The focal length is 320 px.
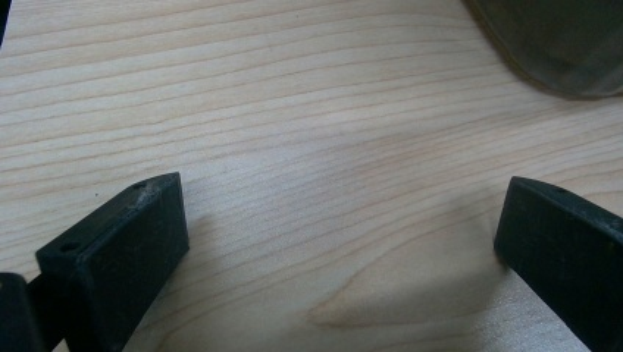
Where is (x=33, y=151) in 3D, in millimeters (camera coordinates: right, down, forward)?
(-96, -9, 109)

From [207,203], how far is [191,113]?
1.42 inches

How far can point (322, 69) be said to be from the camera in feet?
0.41

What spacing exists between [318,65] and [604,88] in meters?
0.11

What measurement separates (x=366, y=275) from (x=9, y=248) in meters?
0.11

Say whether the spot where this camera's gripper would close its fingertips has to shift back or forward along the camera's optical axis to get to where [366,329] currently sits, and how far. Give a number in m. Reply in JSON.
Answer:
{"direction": "back", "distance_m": 0.027}

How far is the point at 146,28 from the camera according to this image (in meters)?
0.13

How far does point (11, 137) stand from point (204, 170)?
7.2 centimetres

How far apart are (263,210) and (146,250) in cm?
3.9

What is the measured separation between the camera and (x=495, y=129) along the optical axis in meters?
0.11

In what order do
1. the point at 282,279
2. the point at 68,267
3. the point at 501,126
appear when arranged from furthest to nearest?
the point at 501,126 → the point at 282,279 → the point at 68,267

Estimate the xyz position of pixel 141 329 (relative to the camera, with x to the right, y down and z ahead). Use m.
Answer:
(-0.046, 0.042, 0.086)

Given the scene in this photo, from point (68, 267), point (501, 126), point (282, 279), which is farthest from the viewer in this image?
point (501, 126)

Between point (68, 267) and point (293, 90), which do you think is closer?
point (68, 267)

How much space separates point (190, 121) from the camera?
11.5cm

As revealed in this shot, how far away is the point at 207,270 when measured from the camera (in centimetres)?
9.3

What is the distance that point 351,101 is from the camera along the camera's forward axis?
11.9 cm

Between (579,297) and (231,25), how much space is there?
14.3 centimetres

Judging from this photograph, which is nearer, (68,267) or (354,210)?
(68,267)

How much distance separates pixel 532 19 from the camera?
0.412 feet

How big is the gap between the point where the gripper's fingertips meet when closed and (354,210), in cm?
1.4

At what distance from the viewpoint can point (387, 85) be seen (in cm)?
12.2

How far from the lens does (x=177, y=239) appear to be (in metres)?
0.08

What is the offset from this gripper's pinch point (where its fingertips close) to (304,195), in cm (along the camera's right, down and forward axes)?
(-1.2, -0.1, -1.1)

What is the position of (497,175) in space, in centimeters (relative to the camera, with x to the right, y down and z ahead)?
(6.2, 0.0, 10.6)

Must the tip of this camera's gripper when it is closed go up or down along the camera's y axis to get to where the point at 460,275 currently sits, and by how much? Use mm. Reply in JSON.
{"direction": "down", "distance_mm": 21}
